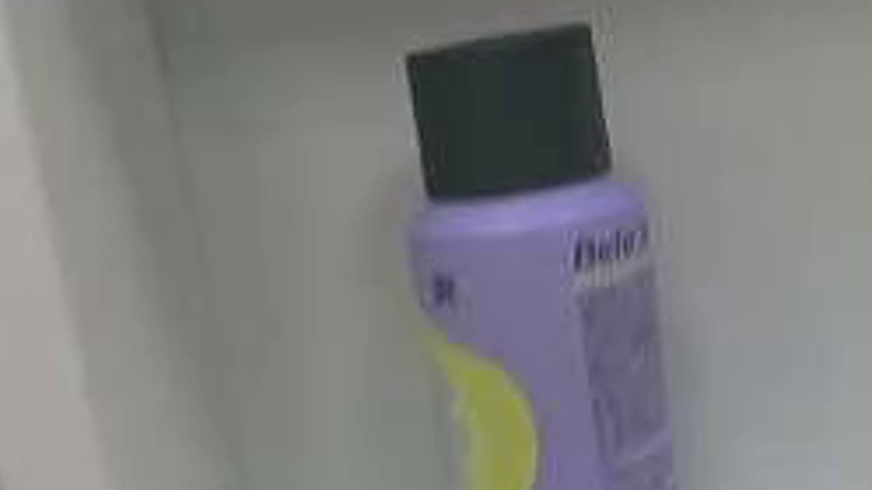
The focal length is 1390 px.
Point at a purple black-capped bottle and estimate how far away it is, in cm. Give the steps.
Location: (555, 372)
Edge pixels: (443, 384), (664, 352)
Apparent size = √((664 − 443)² + (384 − 352)²) = 223 px
Real size ≈ 4.1 cm
Distance from the camera = focal length × real size / apparent size = 1390 × 4.1 / 223 = 25.6 cm
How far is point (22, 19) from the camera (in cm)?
20.8
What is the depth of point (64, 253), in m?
0.212
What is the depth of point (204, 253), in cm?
30.4
